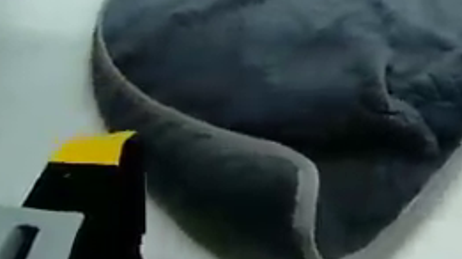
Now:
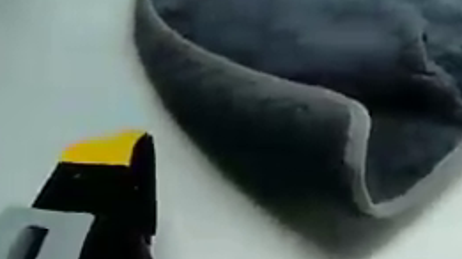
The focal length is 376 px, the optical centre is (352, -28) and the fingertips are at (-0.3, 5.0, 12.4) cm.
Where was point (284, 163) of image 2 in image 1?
[242, 220]
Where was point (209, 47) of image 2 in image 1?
[164, 97]
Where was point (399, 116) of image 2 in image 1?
[366, 157]
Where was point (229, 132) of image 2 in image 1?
[186, 190]
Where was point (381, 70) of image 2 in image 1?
[342, 111]
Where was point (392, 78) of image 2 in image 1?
[354, 120]
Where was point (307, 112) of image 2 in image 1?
[255, 172]
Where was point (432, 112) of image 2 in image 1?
[401, 151]
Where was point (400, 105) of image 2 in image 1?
[367, 146]
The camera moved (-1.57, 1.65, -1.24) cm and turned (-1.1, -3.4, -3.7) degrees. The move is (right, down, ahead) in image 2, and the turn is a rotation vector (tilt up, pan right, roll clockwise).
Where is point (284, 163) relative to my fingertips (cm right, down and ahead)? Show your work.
In image 1: (242, 220)
Lens distortion: too large to triangulate
Estimated depth ~ 14.7 cm
Right of the camera ~ -3.0 cm
Down from the camera ~ 8.3 cm
From the fingertips = (right, down, depth) - fingertips = (-3.0, 8.3, 14.7) - (-0.3, 5.0, 12.4) = (-2.7, 3.3, 2.3) cm
Is that point where the fingertips would close? no
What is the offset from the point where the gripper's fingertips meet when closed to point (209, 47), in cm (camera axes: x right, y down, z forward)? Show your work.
In image 1: (164, 97)
Lens distortion: too large to triangulate
Estimated depth ~ 22.4 cm
Right of the camera ~ -9.1 cm
Down from the camera ~ 4.7 cm
From the fingertips = (right, down, depth) - fingertips = (-9.1, 4.7, 22.4) - (-0.3, 5.0, 12.4) = (-8.8, -0.3, 10.0) cm
Is that point where the fingertips would close? no
